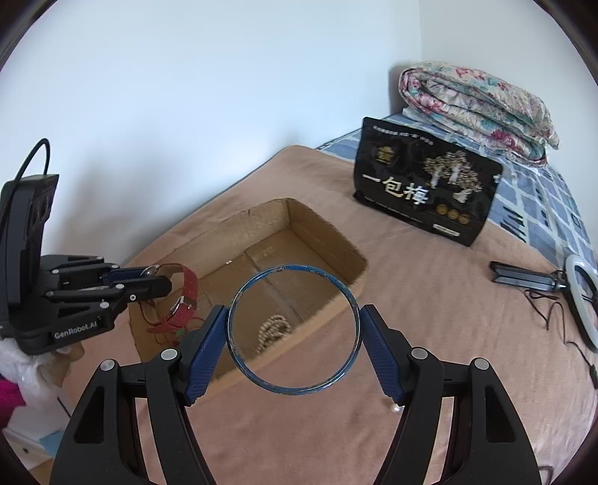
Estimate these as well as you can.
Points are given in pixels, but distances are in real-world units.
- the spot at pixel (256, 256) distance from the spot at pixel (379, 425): 27cm.
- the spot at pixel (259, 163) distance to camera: 51cm.
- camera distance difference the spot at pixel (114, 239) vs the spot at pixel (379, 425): 17cm.
